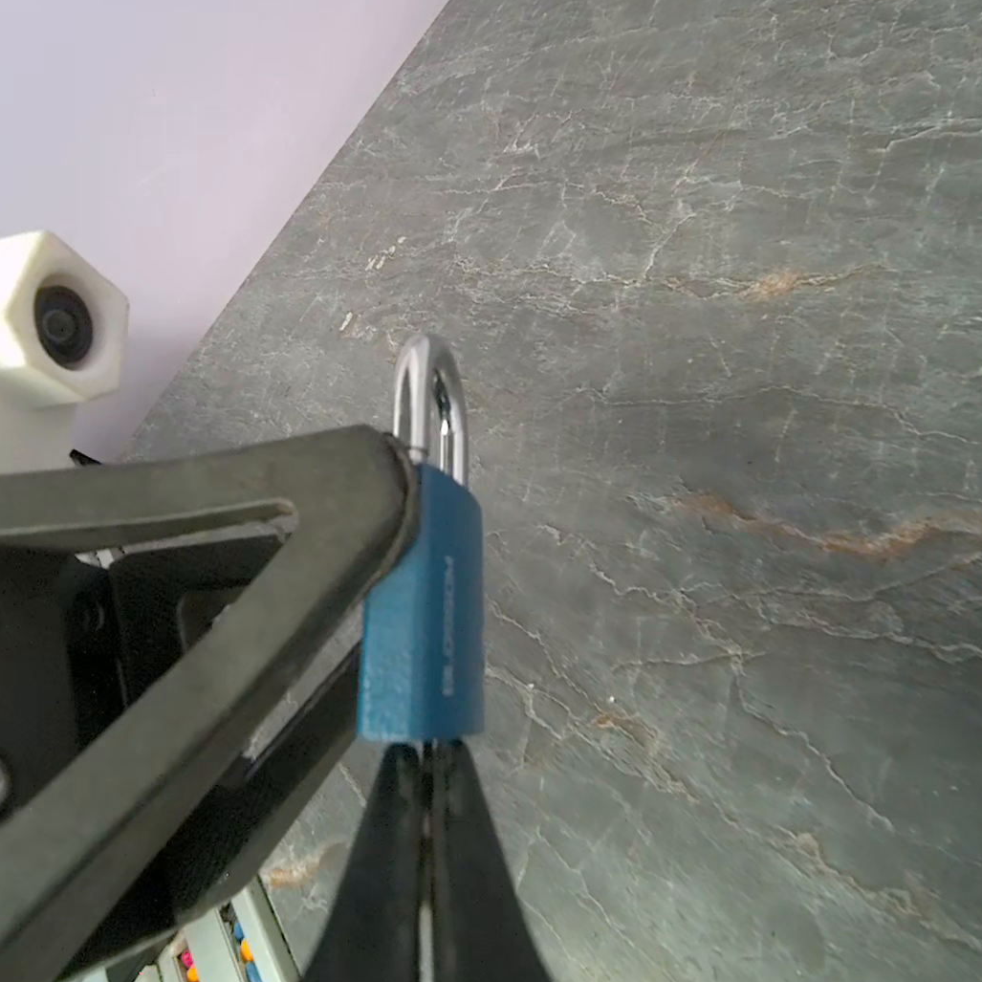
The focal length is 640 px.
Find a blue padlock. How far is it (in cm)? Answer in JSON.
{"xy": [421, 642], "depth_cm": 8.7}
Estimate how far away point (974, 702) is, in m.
0.189
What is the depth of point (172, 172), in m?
0.551
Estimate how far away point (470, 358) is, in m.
0.371
